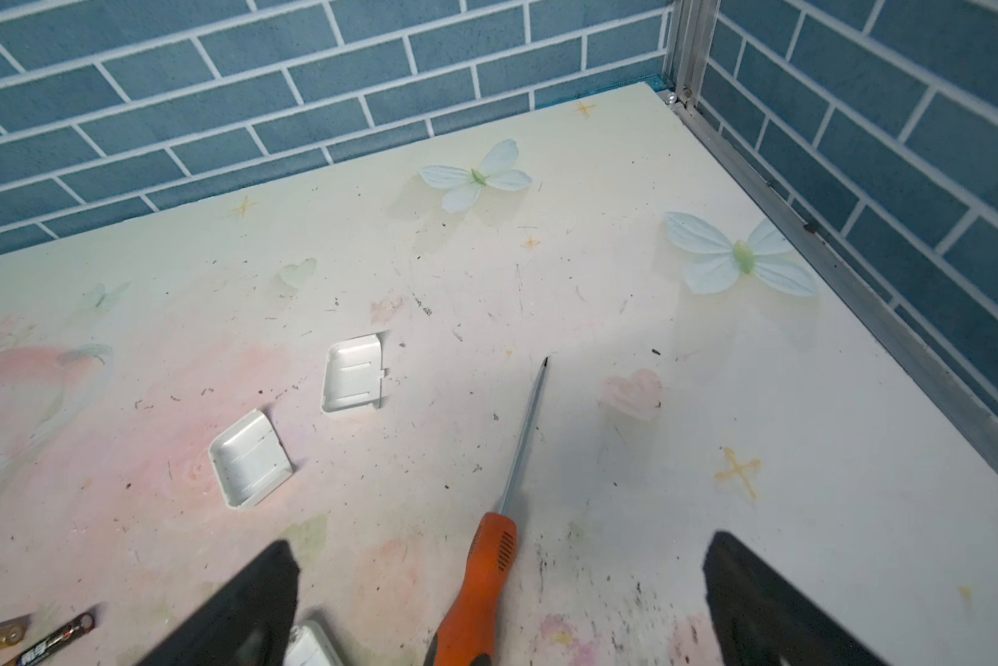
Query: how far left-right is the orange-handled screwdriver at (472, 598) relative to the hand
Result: 8 mm to the left.
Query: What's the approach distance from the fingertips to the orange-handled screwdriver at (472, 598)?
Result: 53 mm.
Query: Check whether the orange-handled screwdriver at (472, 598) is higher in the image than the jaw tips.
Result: No.
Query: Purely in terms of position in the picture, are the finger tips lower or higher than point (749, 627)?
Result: Higher.
